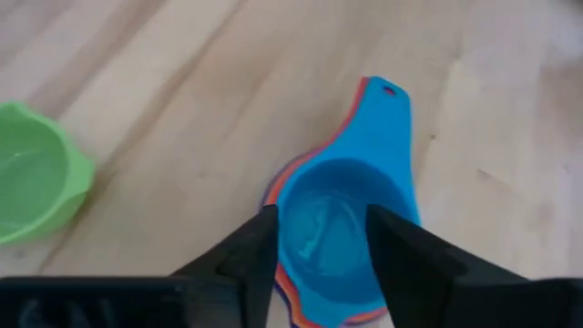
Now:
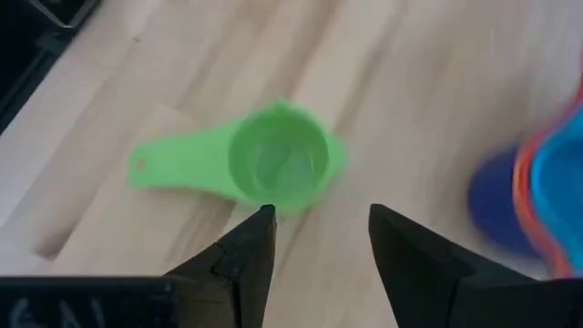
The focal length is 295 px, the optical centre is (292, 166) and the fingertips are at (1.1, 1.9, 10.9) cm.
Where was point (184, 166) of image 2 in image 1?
out of view
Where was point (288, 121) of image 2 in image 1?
[26, 127]
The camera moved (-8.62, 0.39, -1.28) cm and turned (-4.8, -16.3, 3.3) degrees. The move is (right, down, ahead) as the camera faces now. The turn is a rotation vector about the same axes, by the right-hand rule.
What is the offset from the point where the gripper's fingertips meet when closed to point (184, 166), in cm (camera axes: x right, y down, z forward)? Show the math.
In image 1: out of view, so can't triangulate
Depth ≈ 18.1 cm
Right of the camera = (x - centre x) × depth / focal length = (184 - 292) × 18.1 / 295 = -6.6 cm
Down from the camera = (y - centre y) × depth / focal length = (166 - 166) × 18.1 / 295 = 0.0 cm
Offset = (right, down, depth) - fingertips = (-6.6, 0.0, 18.1) - (1.1, 1.9, 10.9) = (-7.7, -1.9, 7.2) cm
Between the fingers? no
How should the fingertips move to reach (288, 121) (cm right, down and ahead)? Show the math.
In image 1: (26, 127)
Lens distortion: small
Corrected for the turn = (26, 127) rotated by (4.8, 16.3, -3.3) degrees = (146, 121)
Disparity in x = 146 - 288 = -142 px
Pixels from centre = 146 - 292 = -146 px
Depth = (focal length × move right - pixels from centre × move ahead) / disparity = (295 × (-8.62) - (-146) × (-1.28)) / (-142) = (-2542.9 - 186.88) / (-142) = -2729.78 / (-142) = 19.2 cm
Right of the camera = (x - centre x) × depth / focal length = (288 - 292) × 19.2 / 295 = -0.3 cm
Down from the camera = (y - centre y) × depth / focal length = (121 - 166) × 19.2 / 295 = -2.9 cm
Offset = (right, down, depth) - fingertips = (-0.3, -2.9, 19.2) - (1.1, 1.9, 10.9) = (-1.4, -4.8, 8.3) cm
Between the fingers? no
